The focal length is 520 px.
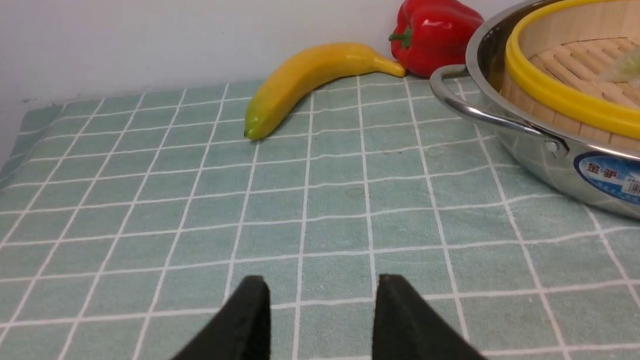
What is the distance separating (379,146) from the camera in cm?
43.7

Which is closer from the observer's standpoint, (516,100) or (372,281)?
(372,281)

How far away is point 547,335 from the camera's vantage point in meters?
0.280

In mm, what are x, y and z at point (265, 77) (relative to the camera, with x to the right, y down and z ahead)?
(-61, -114, 580)

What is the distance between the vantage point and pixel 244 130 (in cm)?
46.0

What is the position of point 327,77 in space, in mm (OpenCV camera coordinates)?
(8, -103, 527)

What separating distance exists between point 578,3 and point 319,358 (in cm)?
35.6

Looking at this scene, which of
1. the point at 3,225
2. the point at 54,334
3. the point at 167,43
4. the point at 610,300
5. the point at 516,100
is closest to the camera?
the point at 610,300

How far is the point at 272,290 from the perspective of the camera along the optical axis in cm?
32.6

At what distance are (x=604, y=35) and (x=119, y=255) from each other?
1.416 ft

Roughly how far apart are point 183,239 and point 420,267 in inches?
6.57

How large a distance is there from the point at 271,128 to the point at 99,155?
0.162 metres

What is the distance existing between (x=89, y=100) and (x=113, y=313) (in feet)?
1.071

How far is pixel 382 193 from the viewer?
38.8 cm

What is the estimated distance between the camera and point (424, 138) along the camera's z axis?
0.438 m

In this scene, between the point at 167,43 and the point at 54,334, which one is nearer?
the point at 54,334

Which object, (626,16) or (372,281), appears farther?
(626,16)

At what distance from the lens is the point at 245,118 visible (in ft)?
1.520

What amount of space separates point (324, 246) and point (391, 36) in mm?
252

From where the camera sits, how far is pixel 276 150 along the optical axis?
45.2 cm

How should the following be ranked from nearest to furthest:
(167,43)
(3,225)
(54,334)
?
(54,334) → (3,225) → (167,43)

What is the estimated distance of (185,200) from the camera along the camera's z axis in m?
0.412

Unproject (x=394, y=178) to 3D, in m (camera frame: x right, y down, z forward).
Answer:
(0.057, -0.001, 0.400)
